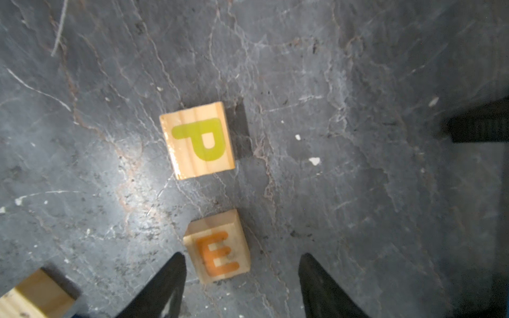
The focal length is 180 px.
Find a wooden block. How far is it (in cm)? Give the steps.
Position in the image: (214, 239)
Endpoints: (190, 256), (245, 239)
Size in pixels = sqrt((245 - 190)^2 + (256 - 239)^2) = 58 px
Actual size ≈ 3.1 cm
Distance = focal length * actual size / size in pixels = 180 * 3.1 / 58 = 9.6 cm
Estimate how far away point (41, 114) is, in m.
0.092
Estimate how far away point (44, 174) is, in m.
0.098
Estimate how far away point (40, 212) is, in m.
0.103
